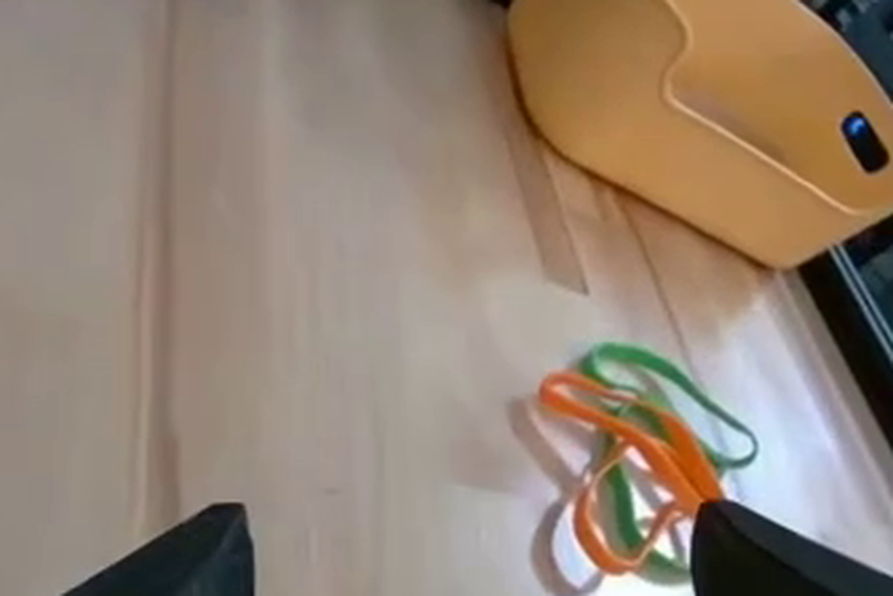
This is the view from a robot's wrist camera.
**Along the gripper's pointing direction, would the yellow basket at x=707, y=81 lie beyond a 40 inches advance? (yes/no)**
no

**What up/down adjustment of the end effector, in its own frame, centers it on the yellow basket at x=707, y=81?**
Move 0.052 metres up.

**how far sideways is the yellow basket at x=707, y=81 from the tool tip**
It comes to 0.153 metres to the right.

